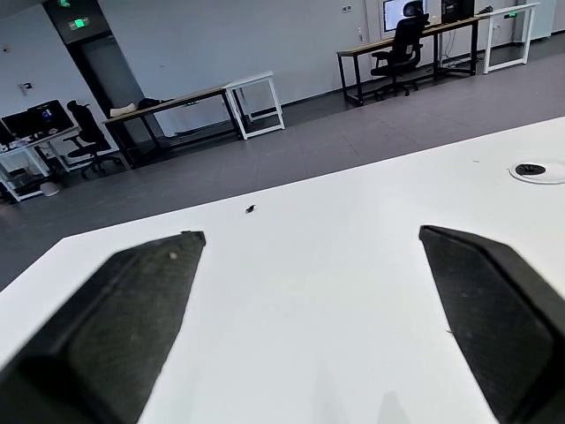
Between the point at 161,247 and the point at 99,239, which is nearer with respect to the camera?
the point at 161,247

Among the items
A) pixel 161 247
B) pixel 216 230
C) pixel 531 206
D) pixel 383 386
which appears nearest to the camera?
pixel 161 247

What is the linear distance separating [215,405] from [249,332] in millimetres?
61

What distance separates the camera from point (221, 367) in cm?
23.0

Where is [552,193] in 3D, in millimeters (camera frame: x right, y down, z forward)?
(303, -38, 308)

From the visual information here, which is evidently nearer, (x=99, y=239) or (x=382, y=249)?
(x=382, y=249)

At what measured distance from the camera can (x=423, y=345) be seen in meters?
0.205

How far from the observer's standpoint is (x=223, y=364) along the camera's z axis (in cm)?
23.1

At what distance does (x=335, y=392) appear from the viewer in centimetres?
19.3

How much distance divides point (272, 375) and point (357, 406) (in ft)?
0.222

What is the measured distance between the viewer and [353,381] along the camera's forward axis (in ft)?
0.642

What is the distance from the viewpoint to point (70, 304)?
2.19 inches

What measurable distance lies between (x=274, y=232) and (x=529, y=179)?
33.6 cm

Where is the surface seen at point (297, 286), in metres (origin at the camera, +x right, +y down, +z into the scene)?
(0.005, 0.064, 0.284)

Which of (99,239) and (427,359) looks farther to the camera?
(99,239)

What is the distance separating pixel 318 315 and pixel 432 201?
0.727 feet

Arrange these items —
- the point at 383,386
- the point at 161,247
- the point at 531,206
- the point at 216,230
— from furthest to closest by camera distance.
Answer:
1. the point at 216,230
2. the point at 531,206
3. the point at 383,386
4. the point at 161,247

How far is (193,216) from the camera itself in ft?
1.608

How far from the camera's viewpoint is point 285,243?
354 millimetres

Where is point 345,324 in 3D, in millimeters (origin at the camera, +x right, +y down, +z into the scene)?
(47, 86, 234)

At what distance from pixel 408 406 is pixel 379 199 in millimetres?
271

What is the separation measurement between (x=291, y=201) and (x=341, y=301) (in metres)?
0.227

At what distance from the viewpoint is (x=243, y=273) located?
322mm
